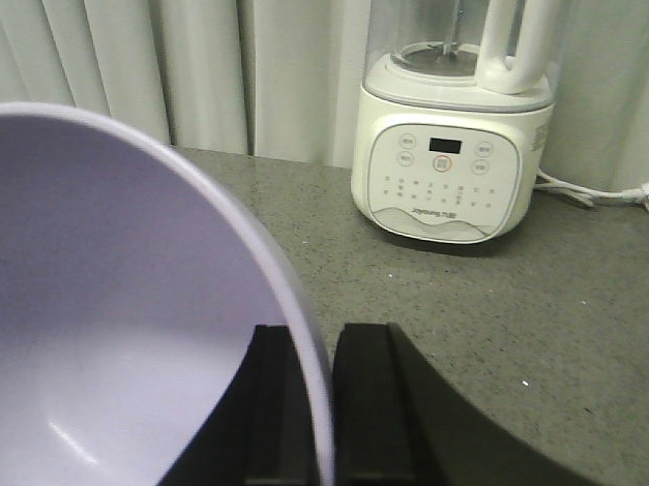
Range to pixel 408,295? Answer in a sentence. The camera depth at pixel 408,295 is 51.5 cm.
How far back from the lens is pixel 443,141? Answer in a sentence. Pixel 443,141 has a depth from the camera of 49.6 cm.
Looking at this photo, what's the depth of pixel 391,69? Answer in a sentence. The distance from the camera to pixel 391,69 is 54.4 cm.
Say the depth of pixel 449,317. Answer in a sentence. Pixel 449,317 sits 48.9 cm from the camera.
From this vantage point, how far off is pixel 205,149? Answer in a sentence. The estimated depth of pixel 205,149 from the camera is 80.2 cm.
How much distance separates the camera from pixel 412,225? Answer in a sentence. The camera sees pixel 412,225 at a depth of 55.4 cm.
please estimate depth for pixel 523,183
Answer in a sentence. From the lens, pixel 523,183 is about 51.7 cm away.
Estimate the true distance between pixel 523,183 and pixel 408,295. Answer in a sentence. The actual distance between pixel 523,183 and pixel 408,295 is close to 16.2 cm.
